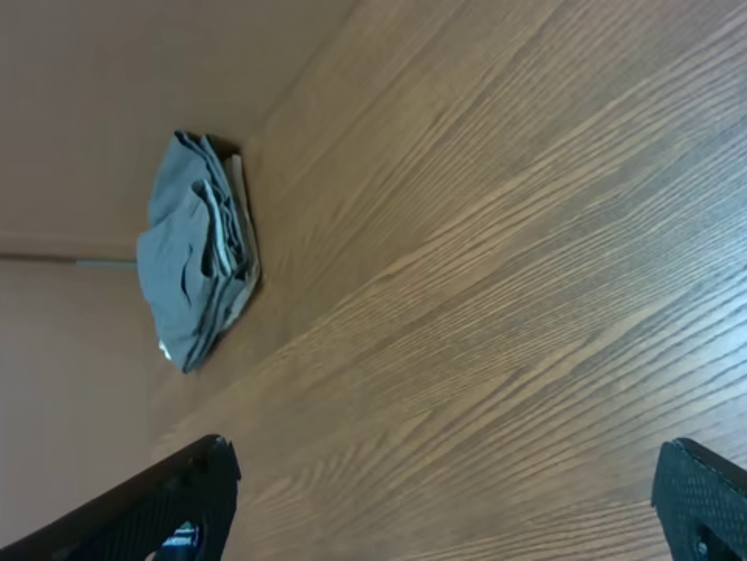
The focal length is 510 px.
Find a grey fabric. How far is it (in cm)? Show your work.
Pixel: (195, 251)
Opposite edges: (170, 142), (214, 343)
Apparent size = √((214 - 170)² + (343 - 142)²) = 206 px
True size ≈ 31.5 cm
Distance from the camera = focal length · true size / apparent size = 510 · 31.5 / 206 = 78.0 cm
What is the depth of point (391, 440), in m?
0.522
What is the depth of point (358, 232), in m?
0.602
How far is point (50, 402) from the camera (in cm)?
87.9
